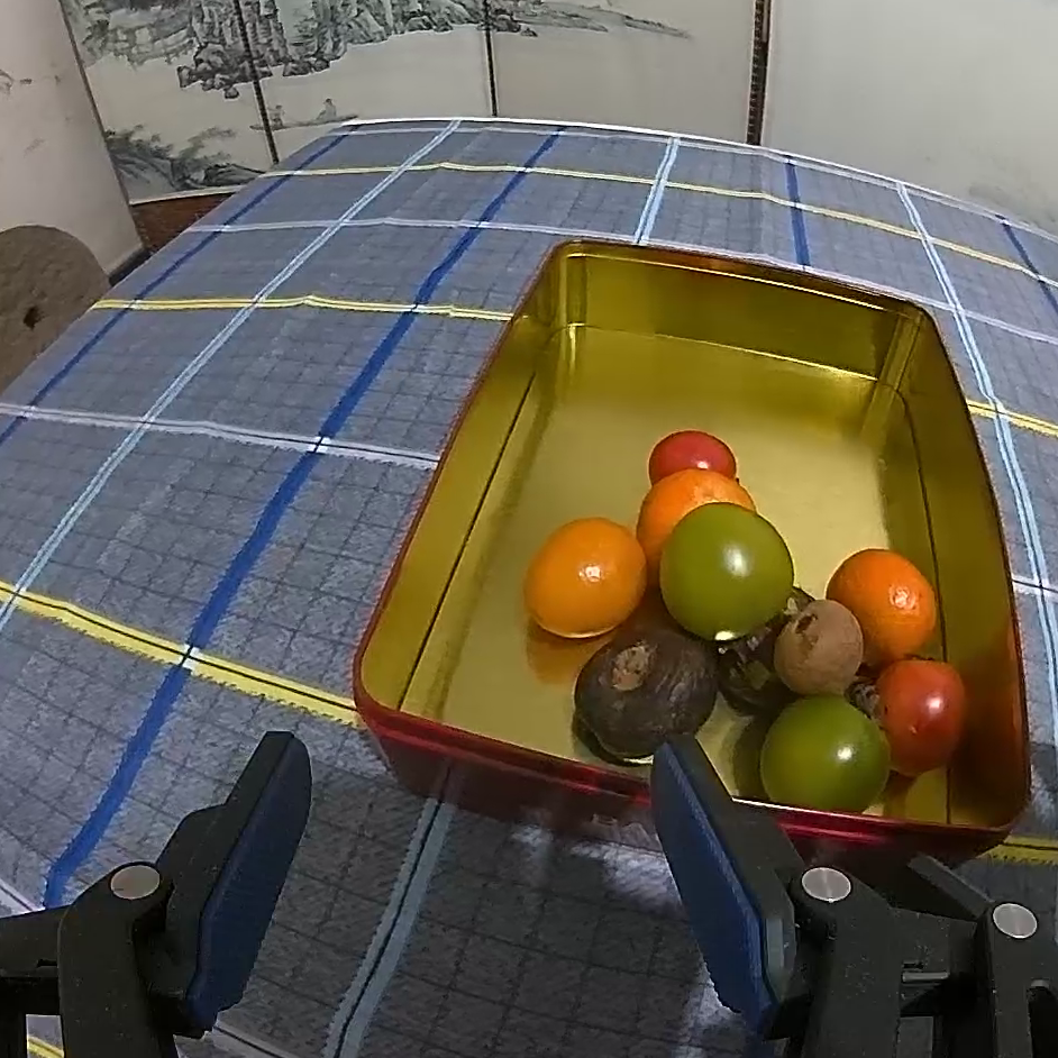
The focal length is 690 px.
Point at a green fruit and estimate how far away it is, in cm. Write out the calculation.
Pixel: (727, 562)
Edge pixels: (686, 515), (759, 626)
Size in the image = sqrt((759 - 686)^2 + (626 - 515)^2) = 133 px
Real size: about 3.5 cm
Distance from the camera = focal length * real size / size in the image = 690 * 3.5 / 133 = 18.2 cm
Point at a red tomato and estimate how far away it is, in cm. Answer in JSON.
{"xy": [920, 694], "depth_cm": 16.4}
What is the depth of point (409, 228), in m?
0.418
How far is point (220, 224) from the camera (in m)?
0.469
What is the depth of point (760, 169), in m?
0.465
